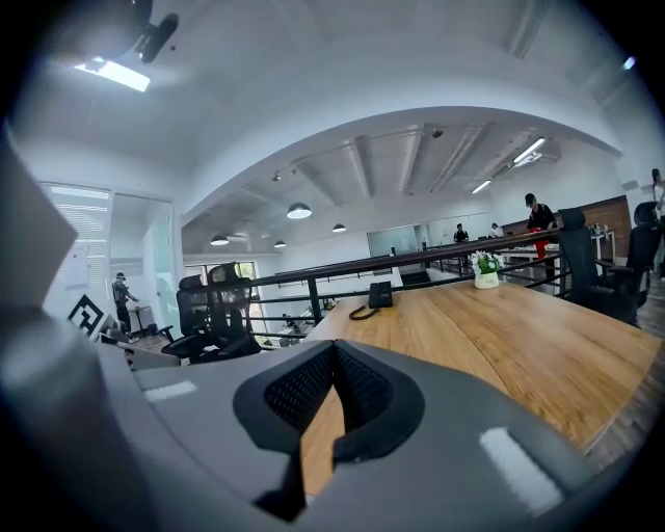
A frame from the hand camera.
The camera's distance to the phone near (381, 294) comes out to 79.6 centimeters.
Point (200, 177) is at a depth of 175.8 centimeters.
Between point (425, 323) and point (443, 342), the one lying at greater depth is point (425, 323).
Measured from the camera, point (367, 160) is 385.8 centimeters away.
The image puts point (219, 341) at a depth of 109.1 centimeters.
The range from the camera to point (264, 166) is 142.7 centimeters.
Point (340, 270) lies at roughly 117.1 centimeters from the camera.
